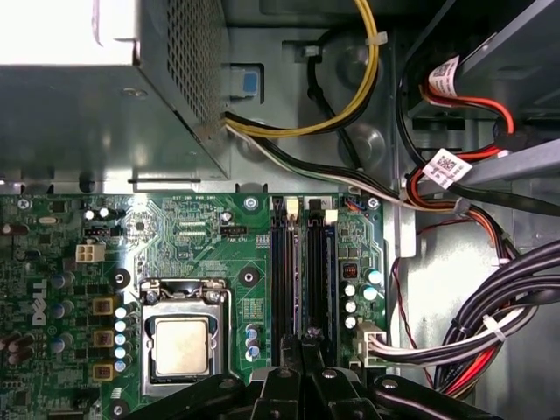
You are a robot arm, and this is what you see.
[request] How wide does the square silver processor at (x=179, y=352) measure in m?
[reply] About 0.031 m across.
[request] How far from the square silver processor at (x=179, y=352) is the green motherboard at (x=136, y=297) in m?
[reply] Around 0.041 m.
